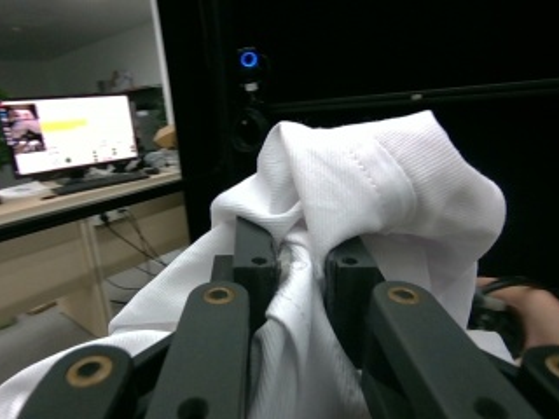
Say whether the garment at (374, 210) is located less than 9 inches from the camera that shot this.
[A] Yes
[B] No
[A]

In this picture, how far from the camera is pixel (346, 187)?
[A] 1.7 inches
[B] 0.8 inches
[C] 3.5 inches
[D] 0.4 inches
[C]

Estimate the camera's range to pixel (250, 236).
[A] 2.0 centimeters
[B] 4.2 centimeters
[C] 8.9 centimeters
[C]

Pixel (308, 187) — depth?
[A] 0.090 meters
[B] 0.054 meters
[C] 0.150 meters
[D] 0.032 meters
[A]

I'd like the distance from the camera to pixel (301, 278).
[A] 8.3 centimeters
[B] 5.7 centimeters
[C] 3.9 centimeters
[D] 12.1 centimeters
[A]

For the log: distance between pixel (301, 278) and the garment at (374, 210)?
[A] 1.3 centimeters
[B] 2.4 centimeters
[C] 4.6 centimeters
[B]

